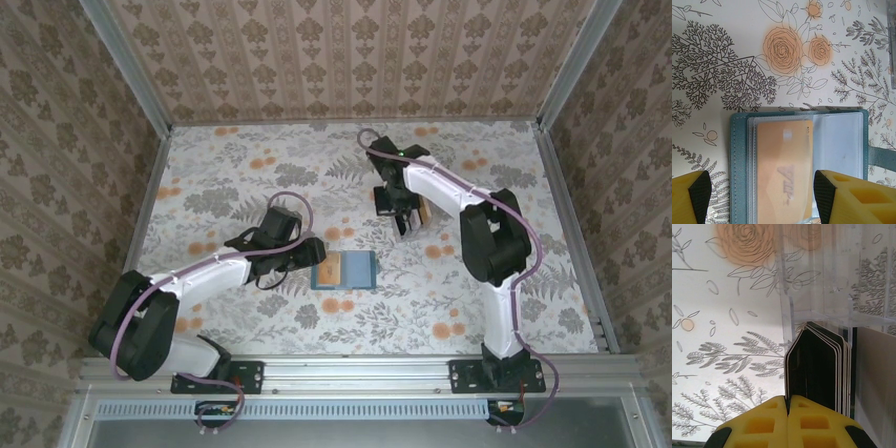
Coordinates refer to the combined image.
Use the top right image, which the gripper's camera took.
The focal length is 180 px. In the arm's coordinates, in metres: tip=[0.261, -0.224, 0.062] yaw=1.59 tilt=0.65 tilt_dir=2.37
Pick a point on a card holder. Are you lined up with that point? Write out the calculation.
Card holder: pixel (739, 158)
Where the gripper would land if lowered straight down: (734, 159)
Gap right in the picture ≈ 0.003 m
Gap up in the picture ≈ 0.000 m
Picture right, in the arm's axes = (cos(yaw), sin(yaw)) = (cos(1.59), sin(1.59)) = (-0.019, 1.000)
Picture up, in the arm's axes = (-sin(yaw), cos(yaw)) = (-1.000, -0.019)
Move = gap right × picture right + gap up × picture up = 0.003 × (-0.019, 1.000) + 0.000 × (-1.000, -0.019) = (0.000, 0.003) m
New position = tip + move = (0.261, -0.224) + (0.000, 0.003) = (0.261, -0.221) m
Length of the move = √(0.000² + 0.003²) = 0.003 m
Lined up (within 0.02 m)? 0.003 < 0.02, so yes
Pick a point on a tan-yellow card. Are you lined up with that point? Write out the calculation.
Tan-yellow card: pixel (784, 168)
Where the gripper would land if lowered straight down: (734, 159)
Gap right in the picture ≈ 0.040 m
Gap up in the picture ≈ -0.011 m
Picture right, in the arm's axes = (cos(yaw), sin(yaw)) = (cos(1.59), sin(1.59)) = (-0.019, 1.000)
Picture up, in the arm's axes = (-sin(yaw), cos(yaw)) = (-1.000, -0.019)
Move = gap right × picture right + gap up × picture up = 0.040 × (-0.019, 1.000) + (-0.011) × (-1.000, -0.019) = (0.010, 0.040) m
New position = tip + move = (0.261, -0.224) + (0.010, 0.040) = (0.271, -0.184) m
Length of the move = √(0.010² + 0.040²) = 0.041 m
Lined up (within 0.02 m)? 0.041 ≥ 0.02, so no
